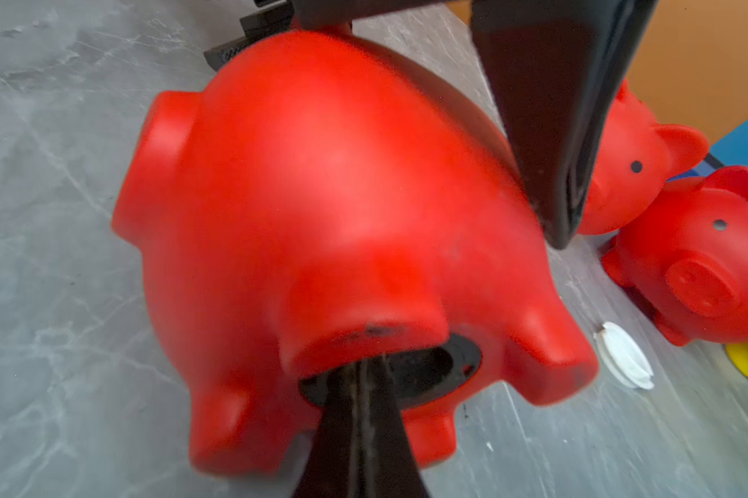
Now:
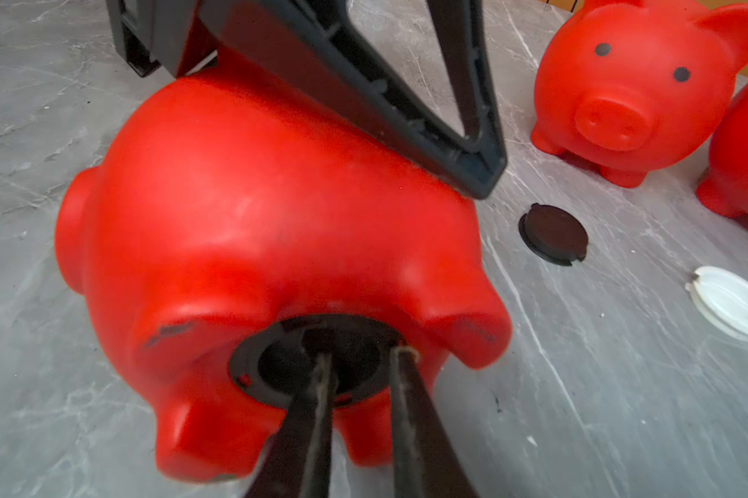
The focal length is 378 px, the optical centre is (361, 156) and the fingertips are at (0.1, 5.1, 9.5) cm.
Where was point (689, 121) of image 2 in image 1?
[628, 204]
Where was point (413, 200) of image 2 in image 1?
[532, 241]
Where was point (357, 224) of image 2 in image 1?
[507, 255]
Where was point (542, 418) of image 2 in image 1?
[497, 428]
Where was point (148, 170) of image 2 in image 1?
[315, 133]
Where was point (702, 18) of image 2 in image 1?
[660, 128]
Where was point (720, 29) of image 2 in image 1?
[668, 140]
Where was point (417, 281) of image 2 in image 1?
[537, 320]
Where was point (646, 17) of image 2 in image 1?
[623, 112]
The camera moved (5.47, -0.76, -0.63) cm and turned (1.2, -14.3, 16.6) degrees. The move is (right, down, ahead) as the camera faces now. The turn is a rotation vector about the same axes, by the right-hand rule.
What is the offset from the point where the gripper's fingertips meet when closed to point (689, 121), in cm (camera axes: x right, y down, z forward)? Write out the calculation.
In image 1: (628, 204)
Lens distortion: small
Without the rotation = (628, 204) rotated by (-1.2, 14.3, -16.6) degrees = (808, 111)
Parallax in x = 808 - 689 = 119 px
Pixels from centre = 808 - 361 = 447 px
Depth = (focal length × move right - pixels from centre × move ahead) / parallax = (378 × 5.47 - 447 × (-0.63)) / 119 = (2067.66 - (-281.61)) / 119 = 2349.27 / 119 = 19.7 cm
Right of the camera ≈ 17.2 cm
Down from the camera ≈ -1.7 cm
From the fingertips = (right, down, depth) - fingertips = (17.2, -1.7, 19.7) - (0.1, 5.1, 9.5) = (17.1, -6.8, 10.2) cm
Between the fingers? no
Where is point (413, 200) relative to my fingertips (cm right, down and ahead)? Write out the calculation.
In image 1: (532, 241)
Lens distortion: small
Without the rotation = (532, 241) rotated by (-1.2, 14.3, -16.6) degrees = (686, 188)
Parallax in x = 686 - 413 = 273 px
Pixels from centre = 686 - 361 = 325 px
Depth = (focal length × move right - pixels from centre × move ahead) / parallax = (378 × 5.47 - 325 × (-0.63)) / 273 = (2067.66 - (-204.75)) / 273 = 2272.41 / 273 = 8.3 cm
Right of the camera = (x - centre x) × depth / focal length = (413 - 361) × 8.3 / 378 = 1.1 cm
Down from the camera = (y - centre y) × depth / focal length = (200 - 156) × 8.3 / 378 = 1.0 cm
From the fingertips = (right, down, depth) - fingertips = (1.1, 1.0, 8.3) - (0.1, 5.1, 9.5) = (1.0, -4.1, -1.2) cm
Between the fingers? no
